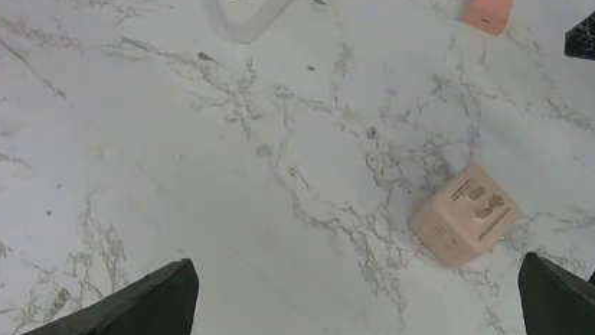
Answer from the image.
**Which side border of the image, right or left, has more space between it and the pale pink cube-shaped plastic plug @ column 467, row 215?**
left

**If the pale pink cube-shaped plastic plug switched sides relative to the gripper, would it end up on the camera's left?**
yes

